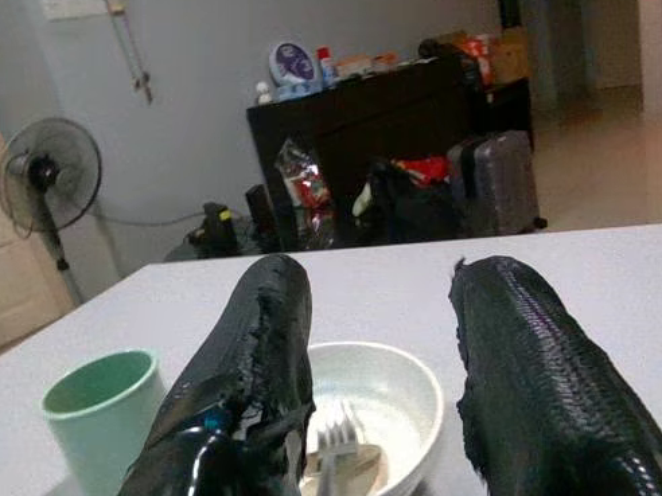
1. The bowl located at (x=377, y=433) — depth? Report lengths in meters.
0.348 meters from the camera.
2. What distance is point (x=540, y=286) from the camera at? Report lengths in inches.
Its depth is about 3.2 inches.
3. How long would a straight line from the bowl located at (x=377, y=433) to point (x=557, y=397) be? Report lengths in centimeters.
My estimate is 30.5 centimeters.
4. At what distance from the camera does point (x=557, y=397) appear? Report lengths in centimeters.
It's about 6.0 centimeters away.
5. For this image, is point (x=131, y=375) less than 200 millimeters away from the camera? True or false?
False.
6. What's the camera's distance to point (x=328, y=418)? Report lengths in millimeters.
Somewhere near 361 millimeters.
